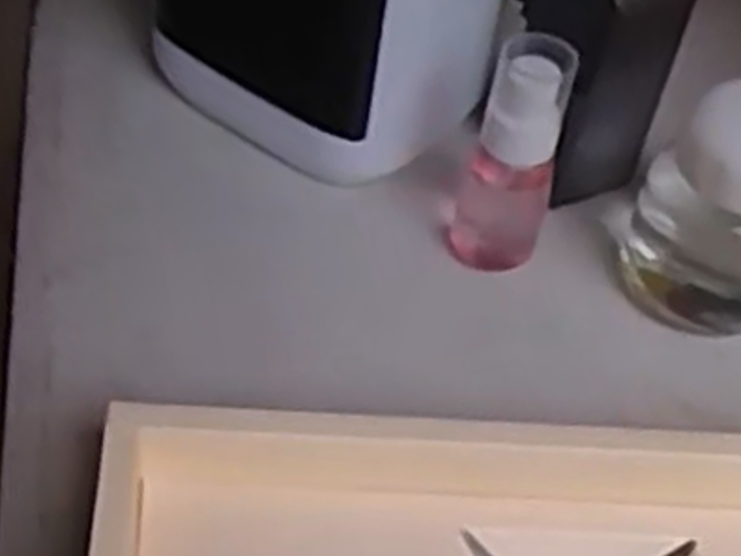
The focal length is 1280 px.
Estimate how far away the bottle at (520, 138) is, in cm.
58.4
